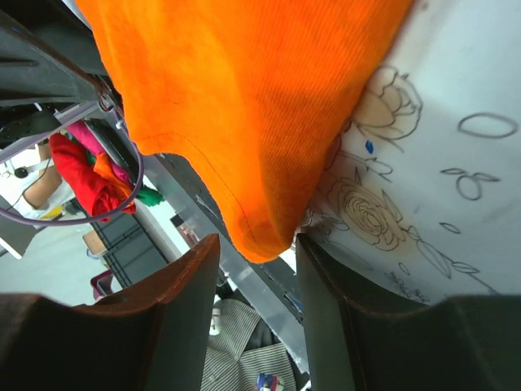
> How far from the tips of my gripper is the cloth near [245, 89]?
0.089 meters
